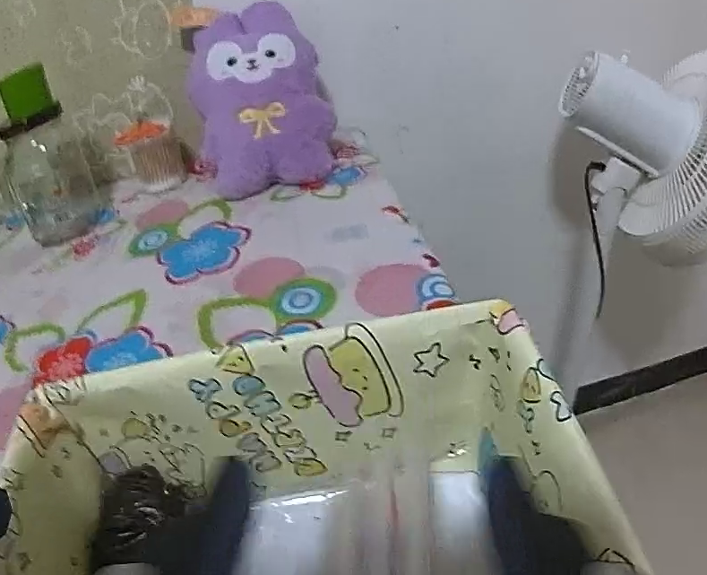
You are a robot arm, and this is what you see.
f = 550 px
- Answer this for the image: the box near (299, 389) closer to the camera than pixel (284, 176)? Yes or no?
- yes
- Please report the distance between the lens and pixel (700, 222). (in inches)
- 19.8 in
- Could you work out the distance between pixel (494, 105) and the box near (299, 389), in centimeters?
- 59.8 cm
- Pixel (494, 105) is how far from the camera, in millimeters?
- 691 mm
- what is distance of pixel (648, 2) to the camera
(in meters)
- 0.628 m
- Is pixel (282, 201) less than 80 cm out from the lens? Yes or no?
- yes
